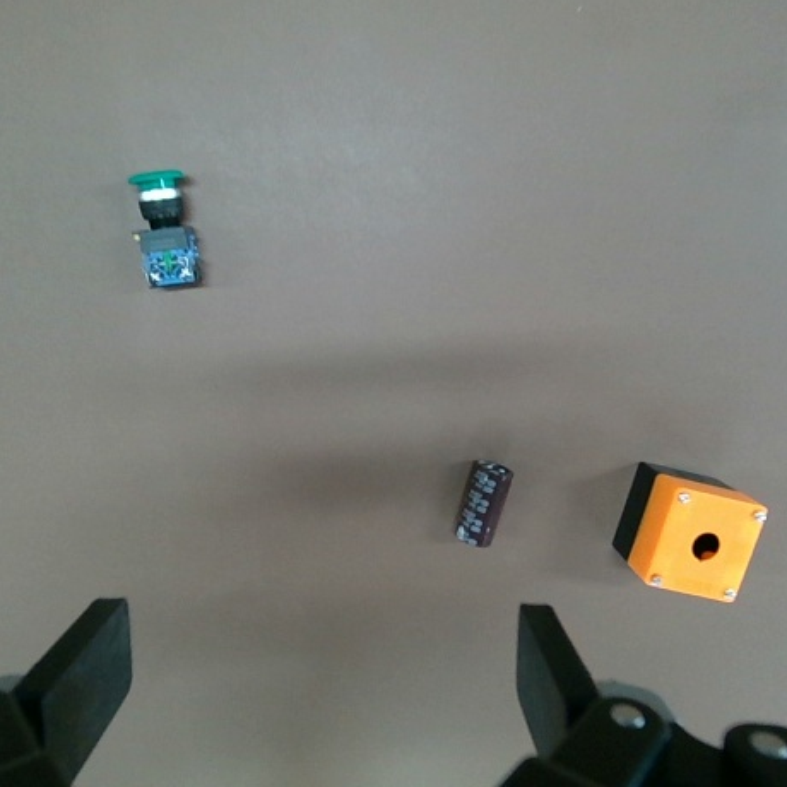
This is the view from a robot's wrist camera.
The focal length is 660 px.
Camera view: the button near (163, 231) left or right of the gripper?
Left.
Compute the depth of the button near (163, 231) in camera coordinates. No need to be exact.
46 centimeters.
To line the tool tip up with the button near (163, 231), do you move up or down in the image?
Up.
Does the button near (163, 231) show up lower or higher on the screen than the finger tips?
Higher.
